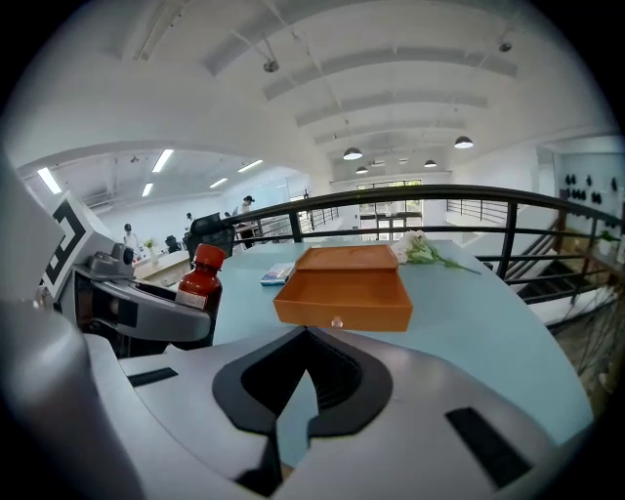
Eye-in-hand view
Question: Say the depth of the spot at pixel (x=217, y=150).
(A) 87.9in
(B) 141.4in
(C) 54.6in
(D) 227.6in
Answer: (A)

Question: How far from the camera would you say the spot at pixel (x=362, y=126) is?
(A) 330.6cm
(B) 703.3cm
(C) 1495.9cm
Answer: (A)

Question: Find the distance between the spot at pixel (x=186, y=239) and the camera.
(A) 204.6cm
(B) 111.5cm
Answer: (B)

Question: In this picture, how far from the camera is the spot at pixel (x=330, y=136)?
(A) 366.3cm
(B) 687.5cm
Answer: (A)

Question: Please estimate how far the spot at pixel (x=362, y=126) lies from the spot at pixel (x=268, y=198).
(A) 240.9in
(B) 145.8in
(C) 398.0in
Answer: (B)

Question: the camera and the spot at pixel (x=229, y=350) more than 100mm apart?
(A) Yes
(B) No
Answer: (B)

